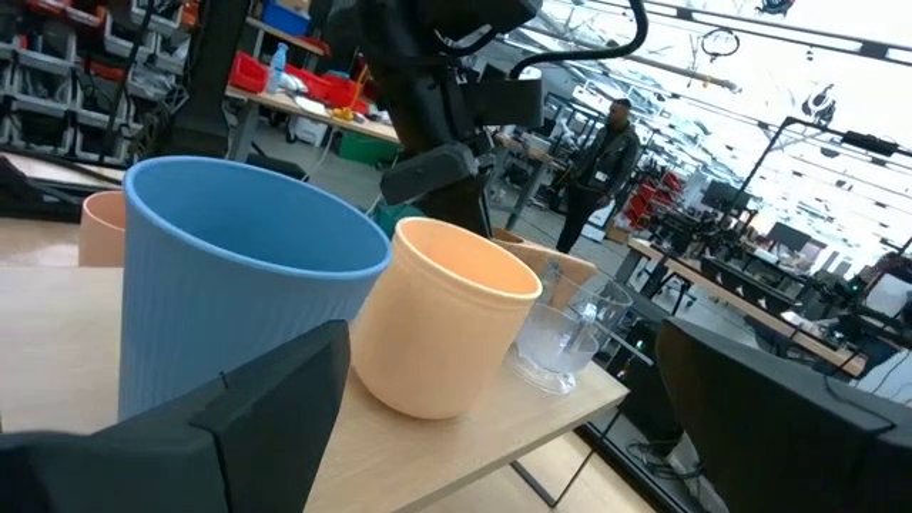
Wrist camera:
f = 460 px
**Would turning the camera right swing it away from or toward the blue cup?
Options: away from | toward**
away from

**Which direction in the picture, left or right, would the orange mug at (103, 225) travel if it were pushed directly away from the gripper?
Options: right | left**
left

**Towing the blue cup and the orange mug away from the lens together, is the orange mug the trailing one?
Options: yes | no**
no

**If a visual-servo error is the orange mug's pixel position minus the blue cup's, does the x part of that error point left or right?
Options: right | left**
left

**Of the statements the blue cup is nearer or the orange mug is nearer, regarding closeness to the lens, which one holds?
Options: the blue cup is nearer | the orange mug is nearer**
the blue cup is nearer

